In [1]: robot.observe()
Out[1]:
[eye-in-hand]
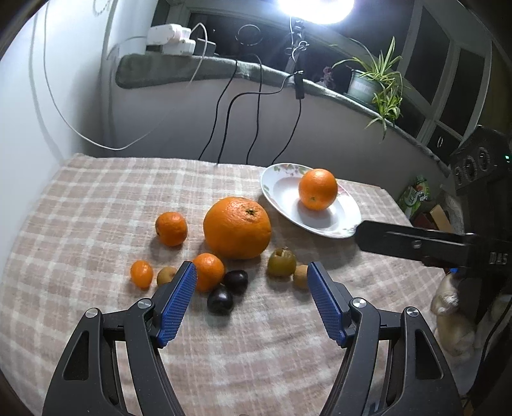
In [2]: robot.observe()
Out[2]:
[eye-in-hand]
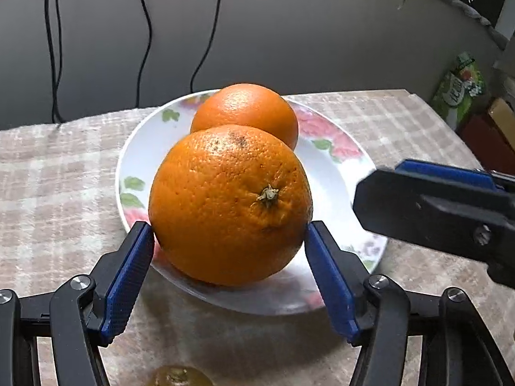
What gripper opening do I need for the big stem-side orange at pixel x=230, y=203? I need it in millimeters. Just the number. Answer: 67
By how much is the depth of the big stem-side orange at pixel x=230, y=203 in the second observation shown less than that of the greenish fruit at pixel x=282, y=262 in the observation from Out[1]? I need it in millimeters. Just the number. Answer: 105
